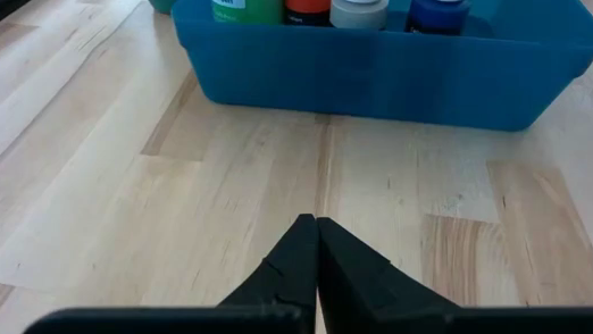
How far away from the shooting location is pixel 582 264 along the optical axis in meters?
0.19

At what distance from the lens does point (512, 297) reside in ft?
0.58

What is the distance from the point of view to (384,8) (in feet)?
0.70

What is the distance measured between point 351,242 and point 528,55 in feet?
0.59

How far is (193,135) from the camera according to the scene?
0.25 metres

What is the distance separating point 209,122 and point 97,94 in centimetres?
10.0

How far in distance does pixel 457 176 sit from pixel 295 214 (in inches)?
4.02

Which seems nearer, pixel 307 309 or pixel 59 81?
pixel 307 309

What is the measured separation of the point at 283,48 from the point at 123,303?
16.4 cm

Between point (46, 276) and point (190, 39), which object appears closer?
point (46, 276)

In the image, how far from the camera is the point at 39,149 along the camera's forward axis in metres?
0.24

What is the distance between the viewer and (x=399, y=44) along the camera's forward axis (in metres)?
0.21

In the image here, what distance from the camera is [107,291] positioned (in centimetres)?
17.7

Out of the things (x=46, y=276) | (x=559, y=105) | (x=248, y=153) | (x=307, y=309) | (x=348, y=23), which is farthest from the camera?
(x=559, y=105)

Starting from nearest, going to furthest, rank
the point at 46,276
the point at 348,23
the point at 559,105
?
the point at 46,276 → the point at 348,23 → the point at 559,105

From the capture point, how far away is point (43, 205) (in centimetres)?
21.1

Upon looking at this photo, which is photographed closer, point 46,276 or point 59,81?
point 46,276

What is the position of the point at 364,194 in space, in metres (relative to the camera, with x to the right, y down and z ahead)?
(0.039, 0.016, 0.217)

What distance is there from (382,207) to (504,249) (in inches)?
2.56

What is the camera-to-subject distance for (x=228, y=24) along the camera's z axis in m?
0.21

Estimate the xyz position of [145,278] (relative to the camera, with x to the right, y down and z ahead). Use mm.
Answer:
(-76, 56, 181)

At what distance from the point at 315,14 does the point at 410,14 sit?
5.8 cm

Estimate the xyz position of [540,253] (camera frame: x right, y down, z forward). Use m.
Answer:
(0.125, 0.045, 0.193)
